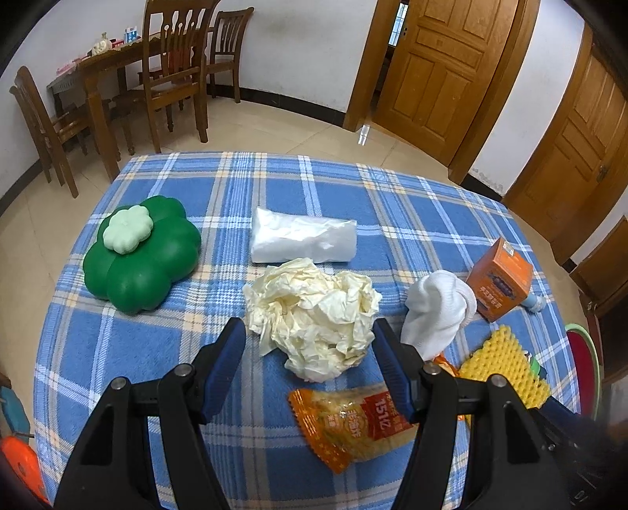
Prompt: What's farther from the viewpoint: the blue plaid table located at 176,345 or the snack wrapper located at 353,423?
Response: The blue plaid table

Prompt: Which is closer to the camera if you compare the spot at pixel 360,455 and the spot at pixel 185,410?
Response: The spot at pixel 185,410

Prompt: Which one is closer up, the crumpled paper located at 314,314 or the spot at pixel 157,293?
Response: The crumpled paper located at 314,314

Prompt: Which is more close to camera, the spot at pixel 395,73 or the spot at pixel 223,177?
Response: The spot at pixel 223,177

Prompt: Quick sanity check: the spot at pixel 291,221 more than 9 centimeters out from the camera? Write 1 for yes and 0 for no.
Response: 1

Prompt: At what distance from the camera does the spot at pixel 233,77 appear? Round it.
Response: 152 centimeters

